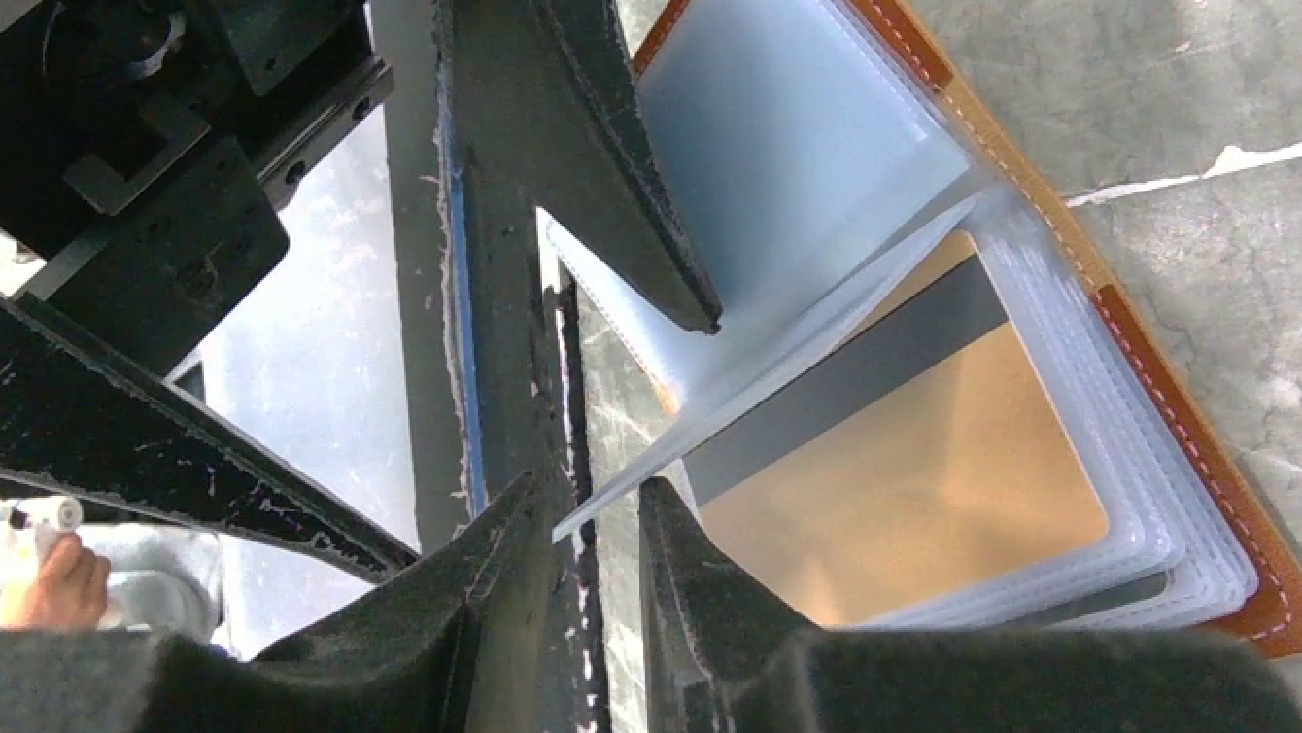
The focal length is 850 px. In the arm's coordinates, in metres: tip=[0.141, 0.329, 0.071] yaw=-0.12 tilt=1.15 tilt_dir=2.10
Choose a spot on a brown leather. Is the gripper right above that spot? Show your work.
Brown leather: pixel (1279, 623)
Spot straight below the gripper: (767, 469)
Gap right in the picture: about 0.085 m
Gap up in the picture: about -0.012 m
Picture right, in the arm's axes = (cos(yaw), sin(yaw)) = (cos(-0.12), sin(-0.12)) = (0.993, -0.120)
Picture up, in the arm's axes = (-sin(yaw), cos(yaw)) = (0.120, 0.993)
Move = gap right * picture right + gap up * picture up = 0.085 * (0.993, -0.120) + (-0.012) * (0.120, 0.993) = (0.083, -0.022) m
Goal = tip + move = (0.141, 0.329) + (0.083, -0.022) = (0.224, 0.307) m
Length of the move = sqrt(0.083^2 + (-0.022)^2) = 0.086 m
Lined up (within 0.02 m)? 0.086 >= 0.02, so no
